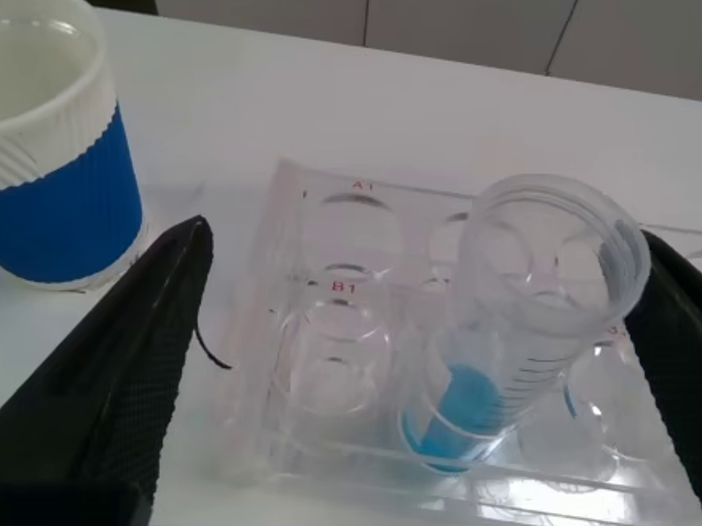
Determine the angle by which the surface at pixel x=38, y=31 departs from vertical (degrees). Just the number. 65
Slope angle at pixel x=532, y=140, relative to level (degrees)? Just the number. 0
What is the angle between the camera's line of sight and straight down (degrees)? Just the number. 34
